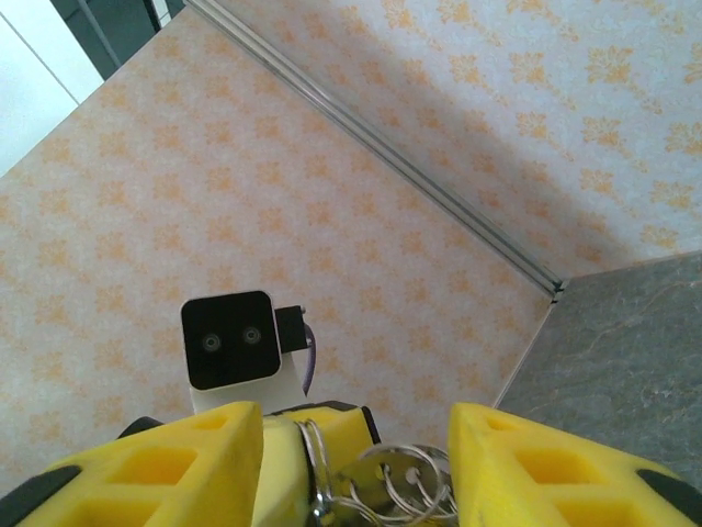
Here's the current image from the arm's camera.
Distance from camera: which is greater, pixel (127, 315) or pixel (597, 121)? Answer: pixel (127, 315)
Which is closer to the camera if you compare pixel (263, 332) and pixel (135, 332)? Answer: pixel (263, 332)
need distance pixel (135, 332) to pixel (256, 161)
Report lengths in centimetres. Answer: roughly 37.7 cm
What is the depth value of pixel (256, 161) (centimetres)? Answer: roughly 82.7 cm
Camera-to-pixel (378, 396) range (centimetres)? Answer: roughly 80.3 cm
